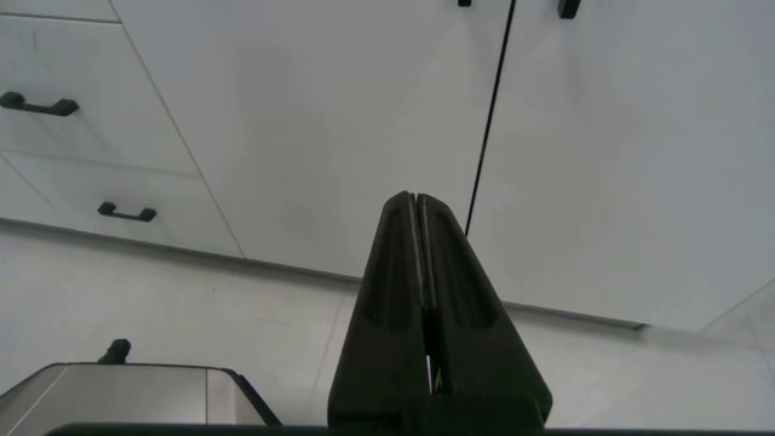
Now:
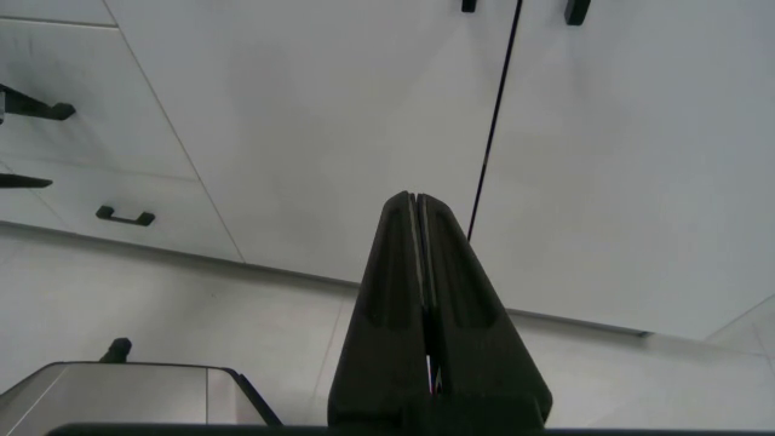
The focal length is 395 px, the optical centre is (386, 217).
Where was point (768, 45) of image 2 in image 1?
[755, 39]
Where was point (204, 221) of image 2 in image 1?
[204, 216]
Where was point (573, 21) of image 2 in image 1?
[566, 14]
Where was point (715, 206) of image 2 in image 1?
[707, 199]
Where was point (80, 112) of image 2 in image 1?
[83, 108]
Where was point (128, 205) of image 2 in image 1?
[130, 201]
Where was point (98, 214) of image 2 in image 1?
[100, 211]
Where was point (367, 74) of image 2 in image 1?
[366, 69]
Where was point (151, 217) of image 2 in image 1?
[153, 213]
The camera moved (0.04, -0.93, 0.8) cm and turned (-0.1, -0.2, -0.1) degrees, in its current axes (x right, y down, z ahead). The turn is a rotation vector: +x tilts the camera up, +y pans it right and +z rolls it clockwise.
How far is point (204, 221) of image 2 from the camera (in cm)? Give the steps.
Same point in image 1: (204, 216)
Lens distortion: small
With the camera's turn undone = (204, 216) rotated by (0.1, 0.2, 0.1) degrees = (206, 215)
Shift in y = 215 − 221 = -6 px, too small to triangulate
Depth ≈ 66.2 cm
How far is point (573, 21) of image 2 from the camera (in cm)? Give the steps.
Same point in image 1: (566, 14)
Lens distortion: small
With the camera's turn undone = (566, 14) rotated by (0.1, 0.2, 0.1) degrees = (568, 13)
Shift in y = 13 − 21 = -8 px, too small to triangulate
Depth ≈ 33.0 cm
